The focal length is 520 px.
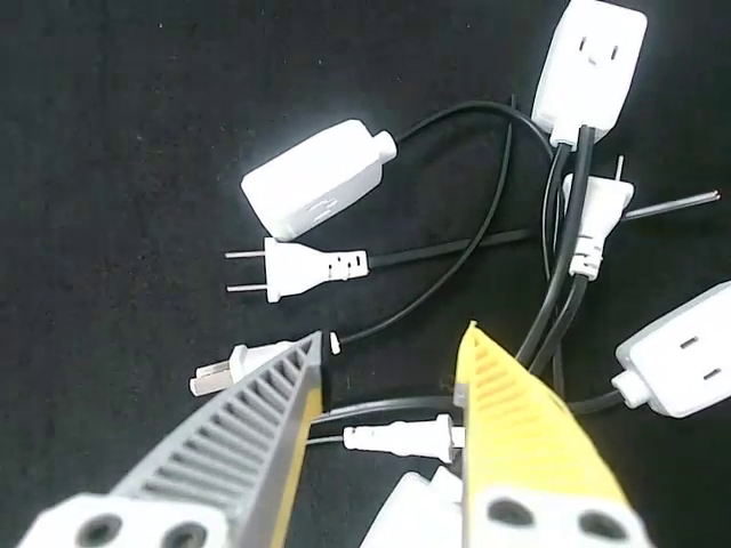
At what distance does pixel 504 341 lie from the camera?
19.5 cm

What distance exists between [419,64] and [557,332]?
0.121 meters

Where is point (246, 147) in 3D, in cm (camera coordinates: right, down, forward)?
(-4.4, -4.9, 21.3)

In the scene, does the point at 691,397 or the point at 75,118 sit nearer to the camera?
the point at 691,397

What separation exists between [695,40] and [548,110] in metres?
0.079

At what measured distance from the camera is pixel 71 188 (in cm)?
21.3

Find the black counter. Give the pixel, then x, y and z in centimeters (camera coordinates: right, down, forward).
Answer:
[114, 113], at (-10.0, -6.4, 21.9)

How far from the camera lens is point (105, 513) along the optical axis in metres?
0.072

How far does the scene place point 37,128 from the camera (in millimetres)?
219

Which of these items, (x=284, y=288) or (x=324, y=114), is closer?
(x=284, y=288)

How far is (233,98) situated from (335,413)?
13.4 cm

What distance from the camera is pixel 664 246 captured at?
0.199 m

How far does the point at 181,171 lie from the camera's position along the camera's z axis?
0.212 m

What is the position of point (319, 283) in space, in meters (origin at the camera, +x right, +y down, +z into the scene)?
(-0.013, 0.006, 0.200)

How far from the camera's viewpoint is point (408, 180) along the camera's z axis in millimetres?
208

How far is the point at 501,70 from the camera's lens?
215mm

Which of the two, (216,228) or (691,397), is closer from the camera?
(691,397)

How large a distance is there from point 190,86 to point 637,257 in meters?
0.192

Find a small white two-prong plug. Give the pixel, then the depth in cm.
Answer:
(400,436), 18.0 cm
